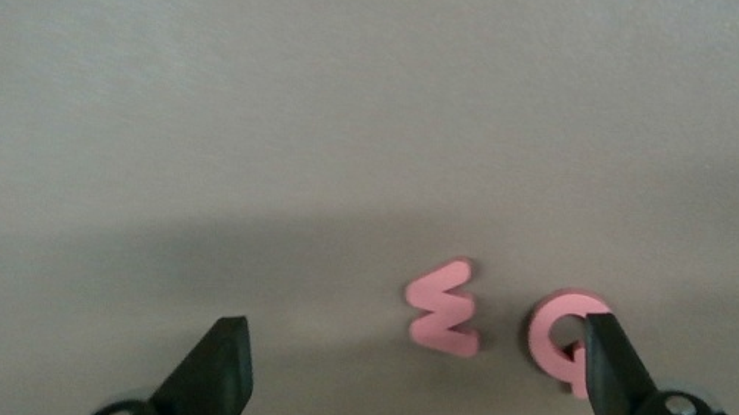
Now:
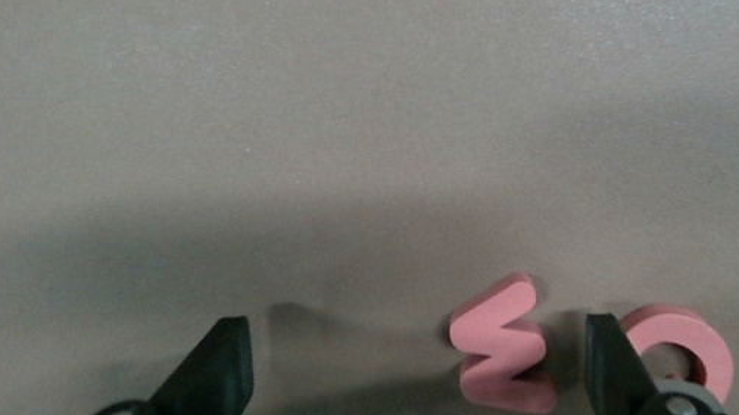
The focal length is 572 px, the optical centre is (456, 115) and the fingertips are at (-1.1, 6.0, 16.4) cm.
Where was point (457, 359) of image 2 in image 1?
[408, 314]
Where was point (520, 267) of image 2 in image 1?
[462, 251]
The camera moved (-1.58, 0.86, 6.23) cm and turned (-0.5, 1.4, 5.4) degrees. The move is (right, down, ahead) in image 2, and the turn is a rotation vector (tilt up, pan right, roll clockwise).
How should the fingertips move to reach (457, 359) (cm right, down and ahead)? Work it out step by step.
Match in image 1: (408, 314)
Lens distortion: small
Corrected for the turn = (408, 314) rotated by (0.5, -1.4, -5.4) degrees = (413, 313)
Shift in y = 313 − 359 = -46 px
Pixels from centre = 313 − 115 = 198 px
Depth = (focal length × move down − pixels from centre × move ahead) / shift = (572 × 0.86 − 198 × 6.23) / (-46) = (491.92 − 1233.54) / (-46) = -741.62 / (-46) = 16.1 cm
Right of the camera = (x − centre x) × depth / focal length = (457 − 456) × 16.1 / 572 = 0.0 cm
Down from the camera = (y − centre y) × depth / focal length = (359 − 115) × 16.1 / 572 = 6.9 cm
Offset = (right, down, depth) − fingertips = (0.0, 6.9, 16.1) − (-1.1, 6.0, 16.4) = (1.1, 0.9, -0.3) cm
Is that point where the fingertips would close? yes
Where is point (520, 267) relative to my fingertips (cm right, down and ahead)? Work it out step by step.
Match in image 1: (462, 251)
Lens distortion: small
Corrected for the turn = (462, 251) rotated by (0.5, -1.4, -5.4) degrees = (461, 245)
Shift in x = 461 − 520 = -59 px
Pixels from centre = 461 − 456 = 5 px
Depth = (focal length × move right − pixels from centre × move ahead) / shift = (572 × (-1.58) − 5 × 6.23) / (-59) = (-903.76 − 31.15) / (-59) = -934.91 / (-59) = 15.8 cm
Right of the camera = (x − centre x) × depth / focal length = (520 − 456) × 15.8 / 572 = 1.8 cm
Down from the camera = (y − centre y) × depth / focal length = (267 − 115) × 15.8 / 572 = 4.2 cm
Offset = (right, down, depth) − fingertips = (1.8, 4.2, 15.8) − (-1.1, 6.0, 16.4) = (2.9, -1.8, -0.6) cm
Is that point where the fingertips would close? maybe
